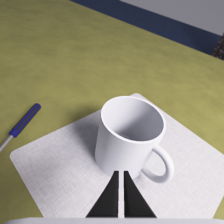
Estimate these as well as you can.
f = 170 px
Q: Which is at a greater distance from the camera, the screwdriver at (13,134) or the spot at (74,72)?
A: spot at (74,72)
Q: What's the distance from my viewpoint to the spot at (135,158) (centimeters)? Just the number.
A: 20.7
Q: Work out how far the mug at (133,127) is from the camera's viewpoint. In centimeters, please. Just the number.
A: 28.4
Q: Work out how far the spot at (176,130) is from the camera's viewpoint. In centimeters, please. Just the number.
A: 33.7
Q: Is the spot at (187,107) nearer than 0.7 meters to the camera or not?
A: Yep
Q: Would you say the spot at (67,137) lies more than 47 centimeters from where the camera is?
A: Nope
